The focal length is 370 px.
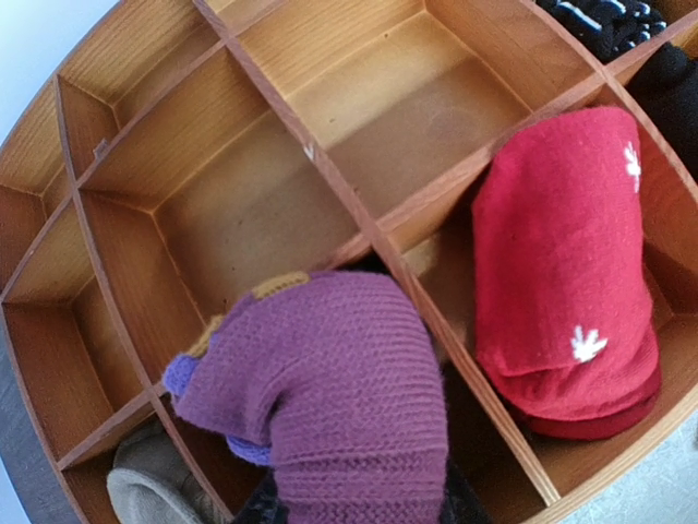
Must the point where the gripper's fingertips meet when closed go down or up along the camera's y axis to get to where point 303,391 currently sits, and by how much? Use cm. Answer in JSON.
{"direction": "up", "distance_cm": 3.0}

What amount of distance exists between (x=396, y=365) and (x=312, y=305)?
0.020m

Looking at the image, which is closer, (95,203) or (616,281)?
(616,281)

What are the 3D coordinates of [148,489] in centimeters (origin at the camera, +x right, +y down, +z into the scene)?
(-7.4, 7.7, 10.0)

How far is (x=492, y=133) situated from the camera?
128 millimetres

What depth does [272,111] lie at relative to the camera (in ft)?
0.482

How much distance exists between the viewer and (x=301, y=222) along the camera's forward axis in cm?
14.0

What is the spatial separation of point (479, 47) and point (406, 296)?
11.4cm

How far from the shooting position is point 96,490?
0.115 metres

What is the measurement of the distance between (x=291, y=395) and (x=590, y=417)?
79mm

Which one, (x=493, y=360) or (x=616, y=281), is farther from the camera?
(x=493, y=360)

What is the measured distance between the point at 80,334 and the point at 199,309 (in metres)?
0.089

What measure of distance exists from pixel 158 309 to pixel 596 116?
148mm

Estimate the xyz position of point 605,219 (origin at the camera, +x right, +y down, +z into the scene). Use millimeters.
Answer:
(53, -11, 66)

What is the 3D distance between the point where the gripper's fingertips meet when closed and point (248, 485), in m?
0.041

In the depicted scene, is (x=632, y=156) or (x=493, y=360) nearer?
(x=632, y=156)

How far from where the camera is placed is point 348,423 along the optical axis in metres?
0.061

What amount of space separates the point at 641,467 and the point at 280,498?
5.75 inches

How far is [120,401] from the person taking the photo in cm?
15.2

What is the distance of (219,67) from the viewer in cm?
10.9

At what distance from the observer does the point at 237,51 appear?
0.102 meters

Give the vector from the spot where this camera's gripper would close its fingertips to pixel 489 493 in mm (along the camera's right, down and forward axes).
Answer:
(41, 18, 4)

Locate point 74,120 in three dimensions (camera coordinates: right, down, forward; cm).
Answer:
(-13.6, -7.2, 12.9)

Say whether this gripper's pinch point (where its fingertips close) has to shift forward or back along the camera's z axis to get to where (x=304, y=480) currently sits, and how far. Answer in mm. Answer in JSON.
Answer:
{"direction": "back", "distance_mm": 34}

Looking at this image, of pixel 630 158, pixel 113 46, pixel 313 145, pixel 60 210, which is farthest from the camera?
pixel 113 46

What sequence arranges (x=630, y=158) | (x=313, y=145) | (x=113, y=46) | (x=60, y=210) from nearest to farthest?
1. (x=630, y=158)
2. (x=313, y=145)
3. (x=60, y=210)
4. (x=113, y=46)

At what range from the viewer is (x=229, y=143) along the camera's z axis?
0.149 meters
